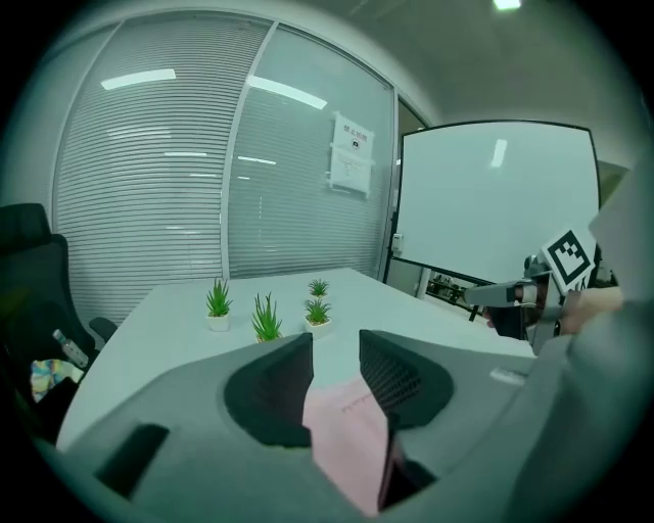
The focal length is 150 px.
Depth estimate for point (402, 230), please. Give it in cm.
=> 98 centimetres
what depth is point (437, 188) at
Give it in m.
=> 0.76 metres
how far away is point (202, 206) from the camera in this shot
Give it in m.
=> 0.54 metres
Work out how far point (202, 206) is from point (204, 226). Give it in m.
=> 0.09 metres
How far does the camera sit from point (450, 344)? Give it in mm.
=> 318 millimetres
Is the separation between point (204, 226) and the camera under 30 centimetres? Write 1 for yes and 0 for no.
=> 0
